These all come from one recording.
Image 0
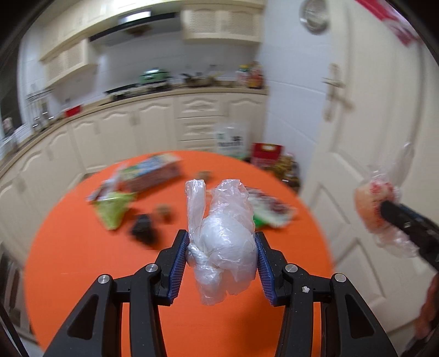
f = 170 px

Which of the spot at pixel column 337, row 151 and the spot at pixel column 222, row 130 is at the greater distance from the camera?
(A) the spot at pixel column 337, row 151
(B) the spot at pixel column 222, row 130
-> B
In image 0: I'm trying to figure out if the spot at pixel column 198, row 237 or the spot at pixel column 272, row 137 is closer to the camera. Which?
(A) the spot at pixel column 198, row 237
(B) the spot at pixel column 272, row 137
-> A
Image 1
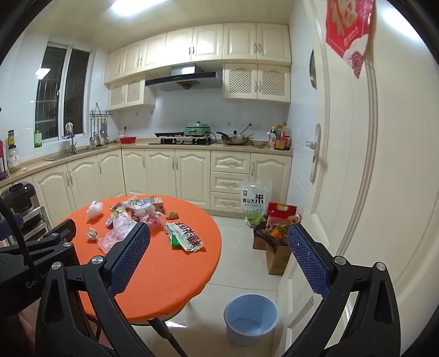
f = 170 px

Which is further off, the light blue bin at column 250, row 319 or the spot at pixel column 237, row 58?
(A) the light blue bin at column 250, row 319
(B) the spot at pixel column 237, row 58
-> B
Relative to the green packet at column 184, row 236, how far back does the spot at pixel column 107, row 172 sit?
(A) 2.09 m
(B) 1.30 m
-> B
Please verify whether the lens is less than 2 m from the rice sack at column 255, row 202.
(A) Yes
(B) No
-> A
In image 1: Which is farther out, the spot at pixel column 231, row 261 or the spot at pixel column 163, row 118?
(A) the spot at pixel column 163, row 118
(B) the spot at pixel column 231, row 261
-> A
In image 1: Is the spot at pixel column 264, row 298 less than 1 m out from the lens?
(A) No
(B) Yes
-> B
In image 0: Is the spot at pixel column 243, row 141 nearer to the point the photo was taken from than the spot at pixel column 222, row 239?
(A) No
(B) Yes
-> A
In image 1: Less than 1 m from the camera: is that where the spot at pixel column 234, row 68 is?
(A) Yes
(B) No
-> B
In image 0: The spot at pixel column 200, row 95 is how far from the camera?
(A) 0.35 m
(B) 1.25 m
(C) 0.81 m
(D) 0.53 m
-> B
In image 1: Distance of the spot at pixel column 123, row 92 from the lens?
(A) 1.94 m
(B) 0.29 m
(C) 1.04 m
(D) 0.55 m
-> A
